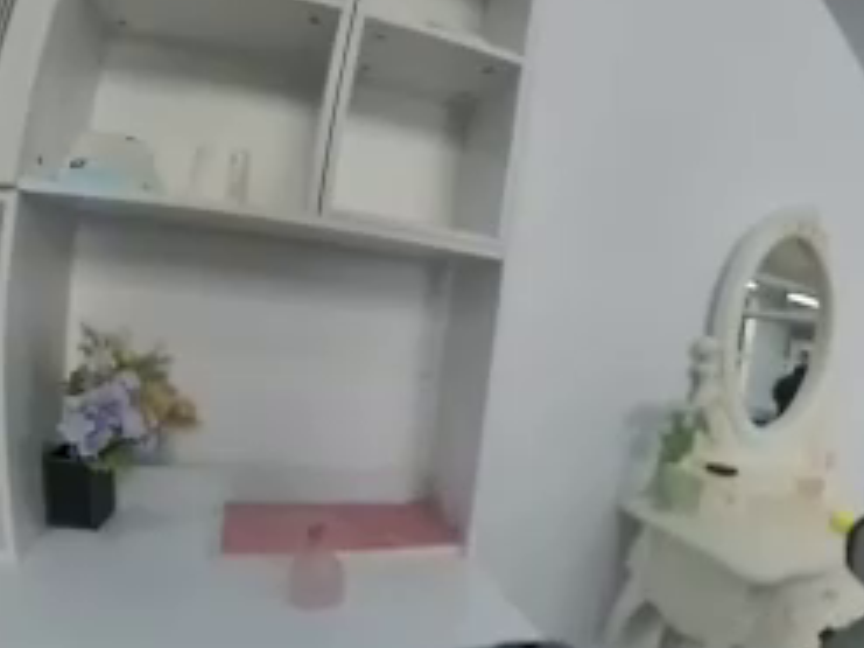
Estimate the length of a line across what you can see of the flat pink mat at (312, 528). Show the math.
Physical span ≈ 40.5 cm
Endpoints: (225, 528), (449, 528)
Span in the image = 449 − 225 = 224 px
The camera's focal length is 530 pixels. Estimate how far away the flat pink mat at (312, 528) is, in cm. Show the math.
Depth = focal length × physical span ÷ span in the image = 530 × 40.5 ÷ 224 = 95.8 cm
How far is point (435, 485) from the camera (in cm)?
108.1
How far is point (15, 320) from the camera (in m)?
0.606
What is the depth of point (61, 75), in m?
0.588
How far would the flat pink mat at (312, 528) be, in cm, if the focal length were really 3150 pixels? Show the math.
Depth = focal length × physical span ÷ span in the image = 3150 × 40.5 ÷ 224 = 569.5 cm
